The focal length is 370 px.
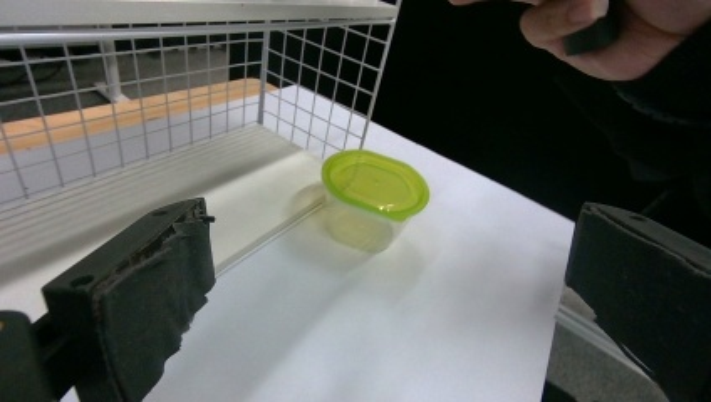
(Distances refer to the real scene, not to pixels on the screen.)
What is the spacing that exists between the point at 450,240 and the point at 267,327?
220 mm

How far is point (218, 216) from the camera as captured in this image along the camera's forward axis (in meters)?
0.324

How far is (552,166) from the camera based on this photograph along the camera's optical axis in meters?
1.049

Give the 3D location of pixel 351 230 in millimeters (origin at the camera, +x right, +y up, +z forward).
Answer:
(-4, -27, 336)

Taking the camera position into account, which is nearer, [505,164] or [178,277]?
[178,277]

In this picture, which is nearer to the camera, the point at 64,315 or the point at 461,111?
the point at 64,315

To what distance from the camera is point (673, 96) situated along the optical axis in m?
0.198

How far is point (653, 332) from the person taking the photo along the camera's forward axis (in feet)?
0.226

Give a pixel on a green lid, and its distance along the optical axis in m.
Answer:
(374, 183), 0.351 m

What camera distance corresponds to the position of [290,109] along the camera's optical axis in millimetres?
556

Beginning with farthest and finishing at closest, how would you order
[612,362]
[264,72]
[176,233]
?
[612,362] > [264,72] > [176,233]

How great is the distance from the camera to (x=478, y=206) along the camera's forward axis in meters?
0.466

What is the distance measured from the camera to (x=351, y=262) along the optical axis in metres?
0.339

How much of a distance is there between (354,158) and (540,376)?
25.0cm

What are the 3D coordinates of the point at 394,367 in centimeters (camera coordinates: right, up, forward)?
(2.9, -12.1, 26.4)

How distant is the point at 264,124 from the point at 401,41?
858 mm

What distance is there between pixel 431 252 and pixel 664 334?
1.021 ft

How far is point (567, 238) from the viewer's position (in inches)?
17.86
